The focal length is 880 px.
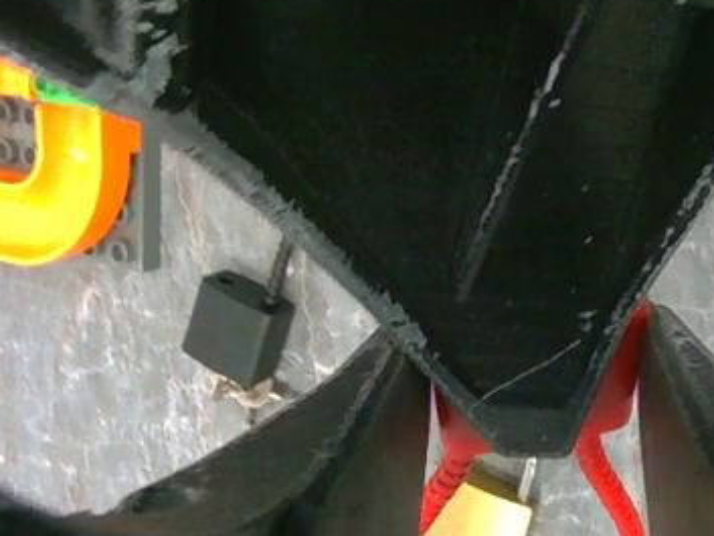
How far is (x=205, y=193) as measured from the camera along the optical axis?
351 mm

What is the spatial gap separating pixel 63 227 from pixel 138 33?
29.7 cm

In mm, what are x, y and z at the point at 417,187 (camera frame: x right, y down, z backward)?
(7, -9, -101)

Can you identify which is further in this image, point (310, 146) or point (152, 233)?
point (152, 233)

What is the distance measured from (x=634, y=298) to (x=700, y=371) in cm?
1.3

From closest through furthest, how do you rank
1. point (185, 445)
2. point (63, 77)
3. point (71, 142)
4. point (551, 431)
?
point (63, 77)
point (551, 431)
point (71, 142)
point (185, 445)

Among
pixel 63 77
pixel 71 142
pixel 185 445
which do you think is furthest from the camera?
pixel 185 445

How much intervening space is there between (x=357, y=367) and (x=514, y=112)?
0.040 m

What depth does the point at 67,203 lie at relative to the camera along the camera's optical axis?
357 mm

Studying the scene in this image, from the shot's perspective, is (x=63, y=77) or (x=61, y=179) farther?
(x=61, y=179)

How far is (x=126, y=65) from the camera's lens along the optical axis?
7.9 cm

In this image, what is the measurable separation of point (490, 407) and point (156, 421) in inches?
11.34

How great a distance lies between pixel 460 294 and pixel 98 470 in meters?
0.337

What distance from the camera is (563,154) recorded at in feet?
0.325

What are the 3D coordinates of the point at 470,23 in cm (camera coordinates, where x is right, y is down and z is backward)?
(1.2, -2.5, -9.0)

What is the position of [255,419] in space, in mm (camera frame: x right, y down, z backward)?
(-37, 58, -356)

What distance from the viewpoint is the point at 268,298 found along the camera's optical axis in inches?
12.92

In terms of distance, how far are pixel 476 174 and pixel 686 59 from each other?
27 millimetres

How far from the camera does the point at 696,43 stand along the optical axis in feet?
0.288

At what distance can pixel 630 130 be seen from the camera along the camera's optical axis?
0.318 ft

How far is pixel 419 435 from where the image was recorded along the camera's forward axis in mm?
97

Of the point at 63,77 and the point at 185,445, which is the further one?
the point at 185,445

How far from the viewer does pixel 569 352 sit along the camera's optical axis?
4.61 inches
